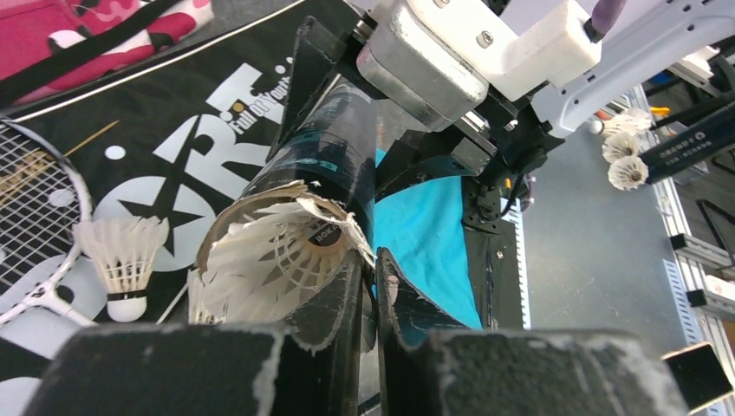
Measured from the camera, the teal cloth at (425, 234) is 0.464 metres away.
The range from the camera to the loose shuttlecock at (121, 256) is 0.291 metres.
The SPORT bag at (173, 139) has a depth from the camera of 0.396 metres.
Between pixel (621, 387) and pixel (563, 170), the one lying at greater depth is pixel (563, 170).
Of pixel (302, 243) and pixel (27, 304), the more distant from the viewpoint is pixel (27, 304).
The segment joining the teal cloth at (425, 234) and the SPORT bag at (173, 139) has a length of 0.303 metres.
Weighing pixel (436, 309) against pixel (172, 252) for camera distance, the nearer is pixel (436, 309).
